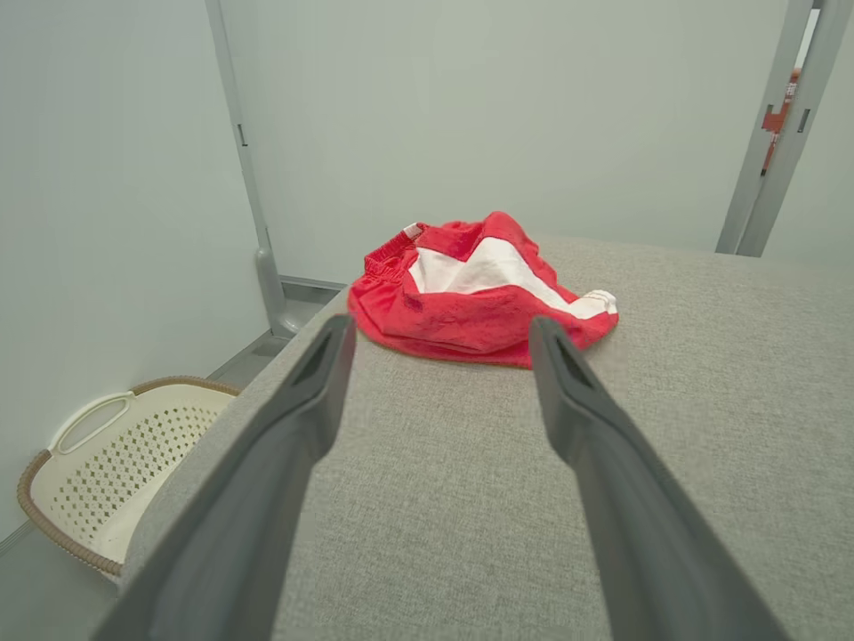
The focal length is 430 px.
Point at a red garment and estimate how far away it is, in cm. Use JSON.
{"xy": [454, 288], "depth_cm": 31.8}
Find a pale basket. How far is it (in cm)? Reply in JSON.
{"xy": [91, 483], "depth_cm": 57.0}
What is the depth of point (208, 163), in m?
0.660
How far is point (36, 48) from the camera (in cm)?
42.7
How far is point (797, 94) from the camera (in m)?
0.629
